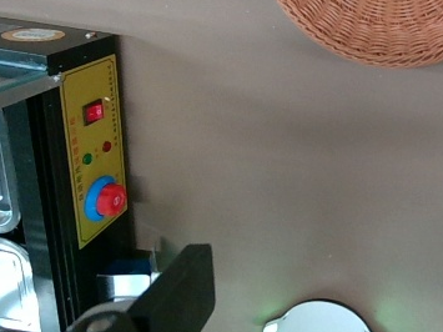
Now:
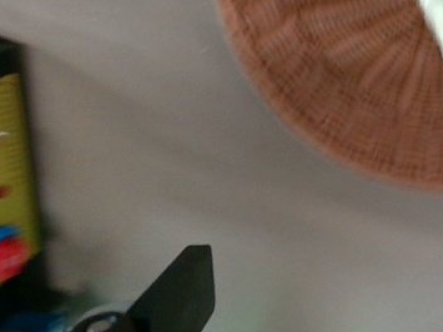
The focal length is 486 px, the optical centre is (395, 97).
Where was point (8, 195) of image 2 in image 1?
[109, 150]
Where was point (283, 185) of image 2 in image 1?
[312, 107]
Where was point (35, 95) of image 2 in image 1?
[126, 73]
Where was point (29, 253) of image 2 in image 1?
[124, 205]
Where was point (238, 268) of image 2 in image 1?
[285, 192]
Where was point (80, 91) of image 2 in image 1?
[159, 63]
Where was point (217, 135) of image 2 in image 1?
[261, 76]
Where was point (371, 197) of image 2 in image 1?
[377, 102]
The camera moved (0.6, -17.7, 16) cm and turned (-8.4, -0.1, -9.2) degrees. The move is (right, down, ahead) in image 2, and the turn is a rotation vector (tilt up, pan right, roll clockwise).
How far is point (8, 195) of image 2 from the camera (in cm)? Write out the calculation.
Same point in image 1: (109, 150)
Lens distortion: small
With the camera's turn undone = (109, 150) rotated by (8.4, 0.1, 9.2) degrees = (111, 32)
Shift in y = 32 − 195 = -163 px
Pixels from centre = 32 − 97 = -65 px
Depth = (focal length × move down − pixels from centre × move ahead) / shift = (486 × (-17.7) − (-65) × 16) / (-163) = (-8602.2 − (-1040)) / (-163) = -7562.2 / (-163) = 46.4 cm
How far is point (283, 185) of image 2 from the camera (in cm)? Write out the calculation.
Same point in image 1: (312, 107)
Lens distortion: small
With the camera's turn undone = (312, 107) rotated by (8.4, 0.1, 9.2) degrees = (317, 22)
Shift in y = 22 − 185 = -163 px
Pixels from centre = 22 − 97 = -75 px
Depth = (focal length × move down − pixels from centre × move ahead) / shift = (486 × (-17.7) − (-75) × 16) / (-163) = (-8602.2 − (-1200)) / (-163) = -7402.2 / (-163) = 45.4 cm
